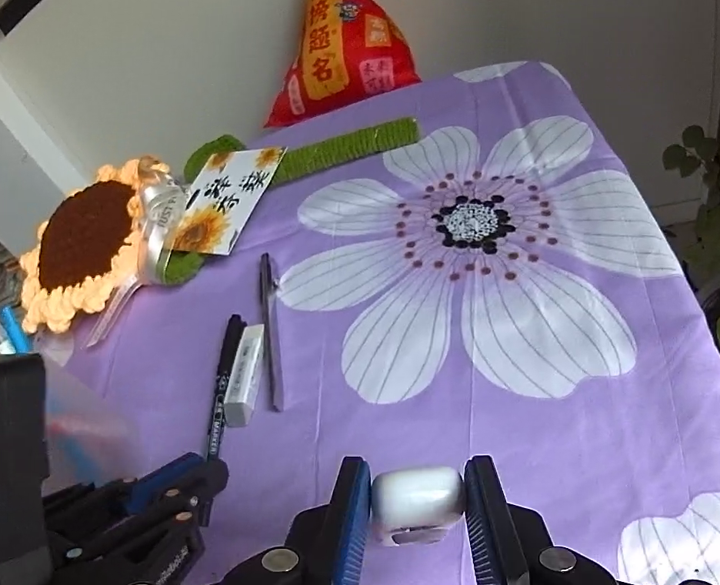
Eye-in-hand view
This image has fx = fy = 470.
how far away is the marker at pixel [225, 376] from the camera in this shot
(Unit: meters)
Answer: 0.280 meters
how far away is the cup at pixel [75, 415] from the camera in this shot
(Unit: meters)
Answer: 0.238 meters
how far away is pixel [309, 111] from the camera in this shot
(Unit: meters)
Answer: 0.522 meters
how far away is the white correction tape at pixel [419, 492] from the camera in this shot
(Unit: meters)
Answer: 0.106 meters
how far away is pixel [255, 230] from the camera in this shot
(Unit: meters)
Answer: 0.372 meters
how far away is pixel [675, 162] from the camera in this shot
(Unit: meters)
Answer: 0.463 meters
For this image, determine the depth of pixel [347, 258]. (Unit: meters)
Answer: 0.314 meters
